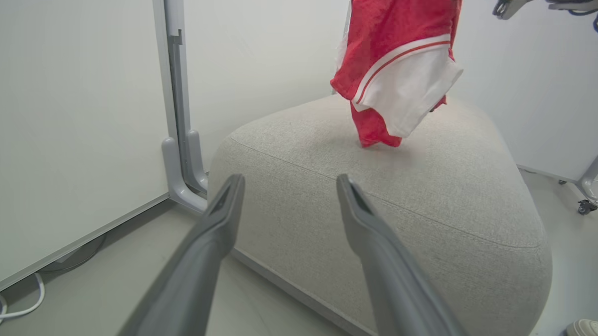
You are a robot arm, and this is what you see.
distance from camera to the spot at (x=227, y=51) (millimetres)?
718 millimetres.
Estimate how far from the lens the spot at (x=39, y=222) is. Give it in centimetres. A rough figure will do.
45 centimetres.
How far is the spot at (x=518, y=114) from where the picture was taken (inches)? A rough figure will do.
42 inches.
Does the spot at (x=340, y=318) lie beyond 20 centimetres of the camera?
Yes.
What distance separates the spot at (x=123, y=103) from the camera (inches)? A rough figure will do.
20 inches.
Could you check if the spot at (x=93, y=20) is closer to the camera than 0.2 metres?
No.
